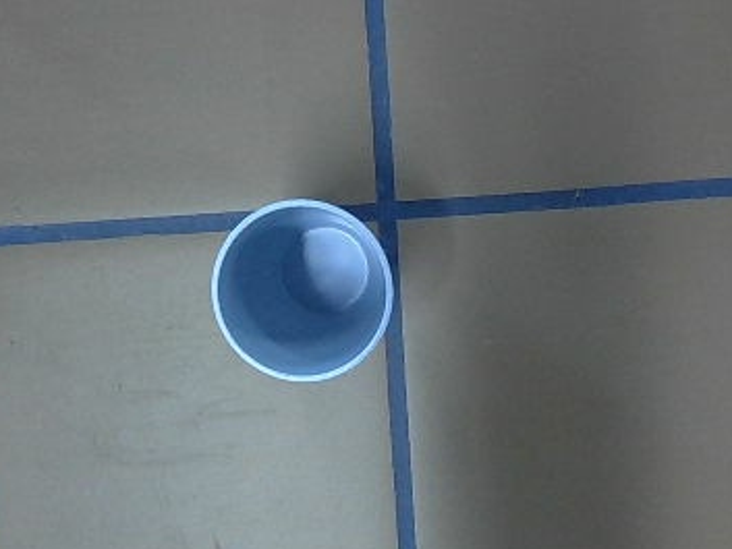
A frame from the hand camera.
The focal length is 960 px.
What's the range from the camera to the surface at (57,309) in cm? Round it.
52
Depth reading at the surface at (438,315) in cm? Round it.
52
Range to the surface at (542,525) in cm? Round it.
52
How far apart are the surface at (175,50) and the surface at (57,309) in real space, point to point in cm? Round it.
15
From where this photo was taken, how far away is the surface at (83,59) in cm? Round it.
51
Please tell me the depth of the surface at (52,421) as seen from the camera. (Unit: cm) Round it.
53
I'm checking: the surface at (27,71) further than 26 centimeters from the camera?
Yes
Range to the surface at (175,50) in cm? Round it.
51
